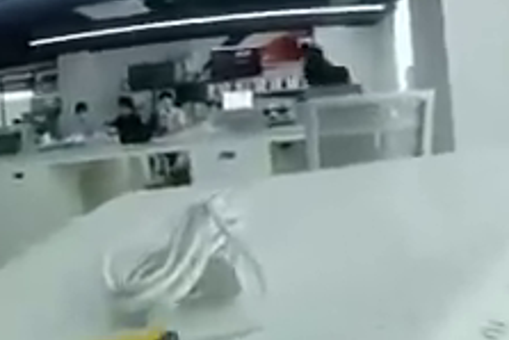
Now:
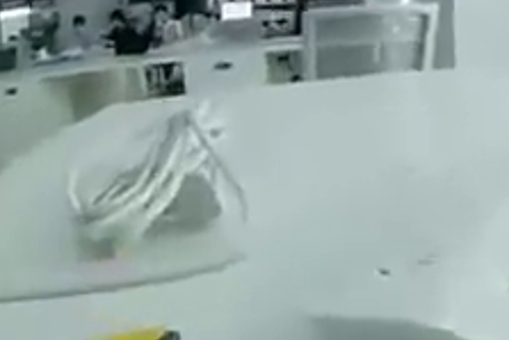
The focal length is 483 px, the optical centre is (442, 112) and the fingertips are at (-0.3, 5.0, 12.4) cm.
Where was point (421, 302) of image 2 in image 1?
out of view
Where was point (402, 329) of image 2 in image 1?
out of view
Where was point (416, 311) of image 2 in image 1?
out of view
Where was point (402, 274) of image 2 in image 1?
[397, 327]
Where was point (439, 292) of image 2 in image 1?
[428, 339]
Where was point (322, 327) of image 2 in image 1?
out of view
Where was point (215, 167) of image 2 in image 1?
[235, 251]
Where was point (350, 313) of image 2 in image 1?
out of view
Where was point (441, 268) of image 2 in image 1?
[430, 321]
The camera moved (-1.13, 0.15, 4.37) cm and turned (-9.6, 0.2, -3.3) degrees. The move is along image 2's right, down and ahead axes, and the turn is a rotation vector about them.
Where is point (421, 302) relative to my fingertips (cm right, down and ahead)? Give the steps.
Match in image 1: out of view, so can't triangulate
Depth ≈ 14.8 cm
Right of the camera ≈ -0.7 cm
Down from the camera ≈ 6.1 cm
From the fingertips = (right, down, depth) - fingertips = (-0.7, 6.1, 14.8) - (-0.3, 5.0, 12.4) = (-0.4, 1.1, 2.4) cm
Would closing now pinch that exact spot? no
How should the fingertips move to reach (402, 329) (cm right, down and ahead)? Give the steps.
Match in image 1: out of view, so can't triangulate
Depth ≈ 13.8 cm
Right of the camera ≈ -1.2 cm
Down from the camera ≈ 6.7 cm
From the fingertips = (right, down, depth) - fingertips = (-1.2, 6.7, 13.8) - (-0.3, 5.0, 12.4) = (-0.9, 1.7, 1.4) cm
Would closing now pinch that exact spot? maybe
